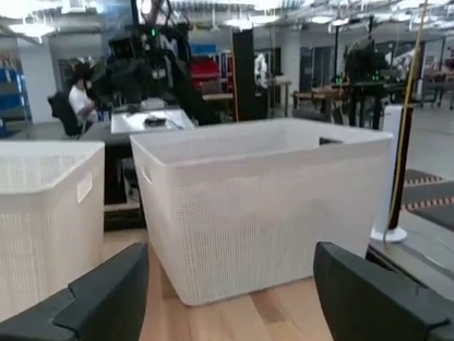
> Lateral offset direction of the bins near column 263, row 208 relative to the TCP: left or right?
right
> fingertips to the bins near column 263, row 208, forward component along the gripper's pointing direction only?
352 millimetres
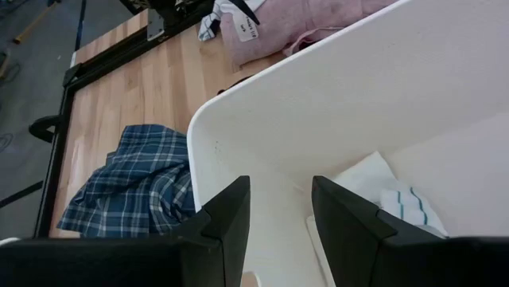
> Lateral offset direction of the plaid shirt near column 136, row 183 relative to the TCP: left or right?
left
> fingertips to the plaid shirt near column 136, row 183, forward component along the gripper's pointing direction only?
218 millimetres
